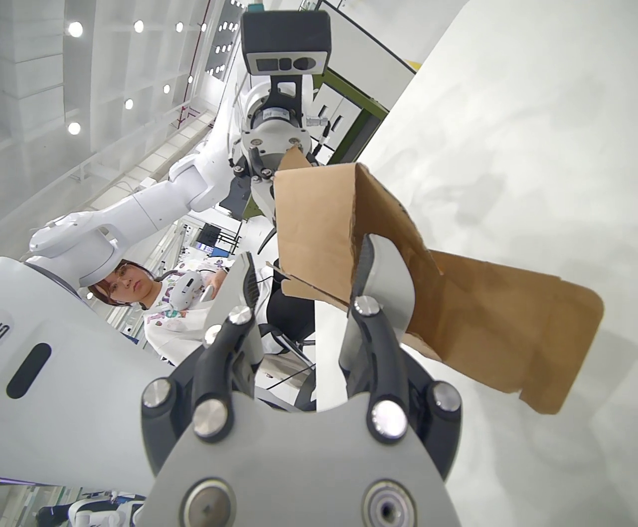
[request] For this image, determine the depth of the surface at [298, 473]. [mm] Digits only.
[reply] 49
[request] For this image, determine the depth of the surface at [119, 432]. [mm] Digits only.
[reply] 319
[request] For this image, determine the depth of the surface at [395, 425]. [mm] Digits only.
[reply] 57
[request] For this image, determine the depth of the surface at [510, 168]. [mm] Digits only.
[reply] 232
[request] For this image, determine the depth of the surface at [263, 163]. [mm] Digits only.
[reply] 232
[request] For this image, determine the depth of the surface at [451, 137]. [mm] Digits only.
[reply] 322
